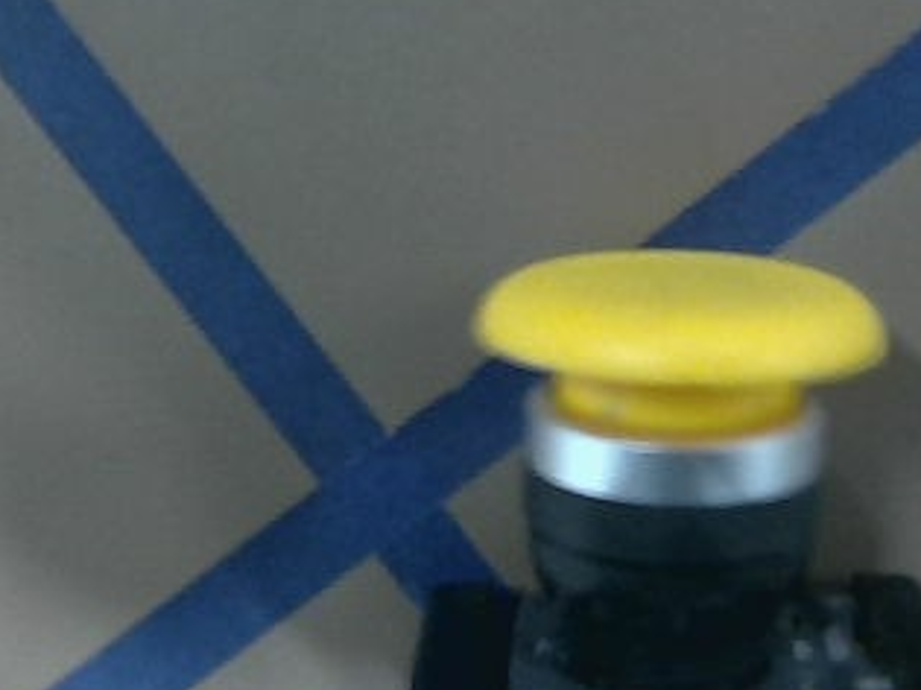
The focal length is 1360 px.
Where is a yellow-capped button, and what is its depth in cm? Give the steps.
Pixel: (694, 346)
Endpoints: (486, 345), (884, 345)
Span in pixels = 884 − 486 = 398 px
Real span ≈ 3.8 cm
Depth = focal length × real span ÷ span in pixels = 1360 × 3.8 ÷ 398 = 13.0 cm
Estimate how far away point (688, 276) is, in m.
0.136
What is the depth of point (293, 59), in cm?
15.4
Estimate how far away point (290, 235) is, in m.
0.156
